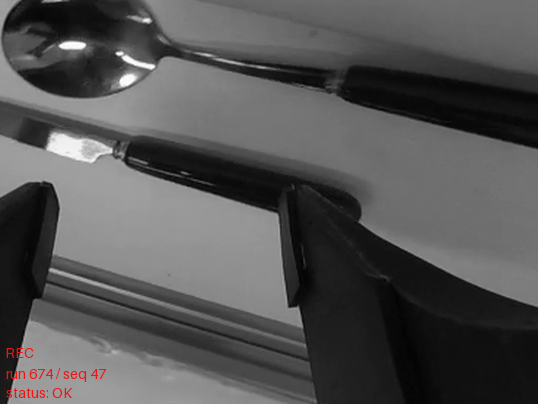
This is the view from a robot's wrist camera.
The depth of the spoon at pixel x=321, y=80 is 16.5 cm.
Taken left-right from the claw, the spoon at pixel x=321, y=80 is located 4.4 cm to the right.
